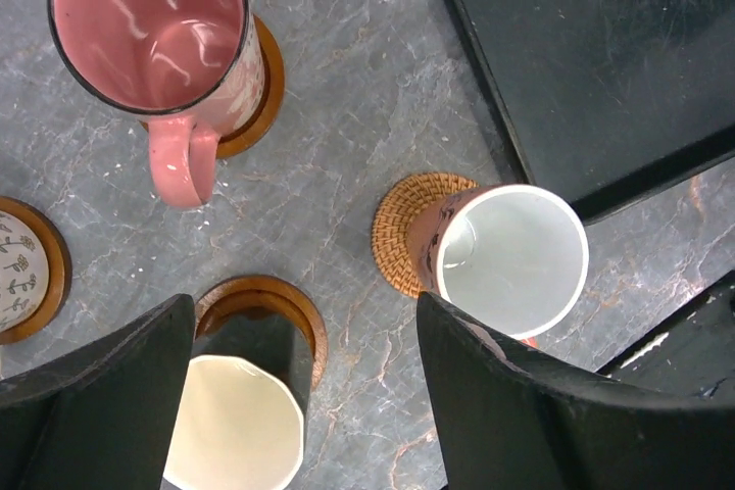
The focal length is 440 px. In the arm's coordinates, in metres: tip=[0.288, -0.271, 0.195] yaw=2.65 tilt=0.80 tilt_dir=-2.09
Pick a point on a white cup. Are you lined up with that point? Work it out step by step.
White cup: pixel (237, 444)
Where the gripper would land, going straight down: (299, 251)
Error right in the picture ≈ -0.033 m
Error up in the picture ≈ -0.088 m
Picture right, in the arm's axes = (cos(yaw), sin(yaw)) = (cos(2.65), sin(2.65)) = (-0.882, 0.472)
Picture up, in the arm's axes = (-sin(yaw), cos(yaw)) = (-0.472, -0.882)
Move = error right · picture right + error up · picture up = -0.033 · (-0.882, 0.472) + (-0.088) · (-0.472, -0.882) = (0.071, 0.062) m
Goal = tip + move = (0.288, -0.271) + (0.071, 0.062) = (0.359, -0.209) m
Length of the move = √(0.071² + 0.062²) = 0.094 m
Lined up (within 0.02 m)? 0.094 ≥ 0.02, so no
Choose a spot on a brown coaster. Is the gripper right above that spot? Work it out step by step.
Brown coaster: pixel (0, 203)
Where the gripper would land, going straight down: (299, 251)
Error right in the picture ≈ -0.210 m
Error up in the picture ≈ 0.037 m
Picture right, in the arm's axes = (cos(yaw), sin(yaw)) = (cos(2.65), sin(2.65)) = (-0.882, 0.472)
Picture up, in the arm's axes = (-sin(yaw), cos(yaw)) = (-0.472, -0.882)
Move = error right · picture right + error up · picture up = -0.210 · (-0.882, 0.472) + 0.037 · (-0.472, -0.882) = (0.168, -0.132) m
Goal = tip + move = (0.288, -0.271) + (0.168, -0.132) = (0.456, -0.403) m
Length of the move = √(0.168² + (-0.132)²) = 0.214 m
Lined up (within 0.02 m)? 0.214 ≥ 0.02, so no
